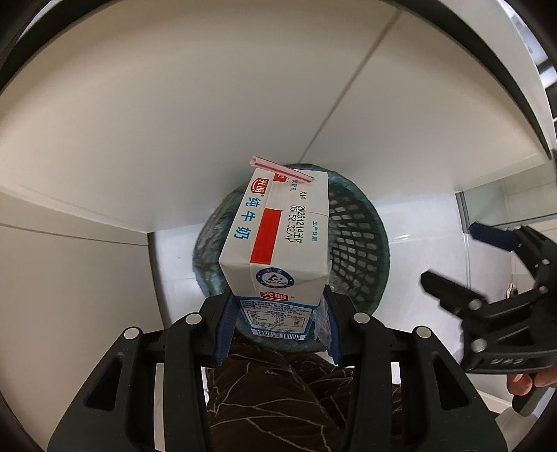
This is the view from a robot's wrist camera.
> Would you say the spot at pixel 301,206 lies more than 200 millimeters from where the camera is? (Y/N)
N
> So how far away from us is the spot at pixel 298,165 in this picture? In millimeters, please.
272 millimeters
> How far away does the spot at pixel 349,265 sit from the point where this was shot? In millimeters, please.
400 millimeters
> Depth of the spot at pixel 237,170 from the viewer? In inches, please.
10.3 inches
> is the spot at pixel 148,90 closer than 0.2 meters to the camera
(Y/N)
Y
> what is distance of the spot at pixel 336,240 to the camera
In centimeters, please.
42.6 centimeters
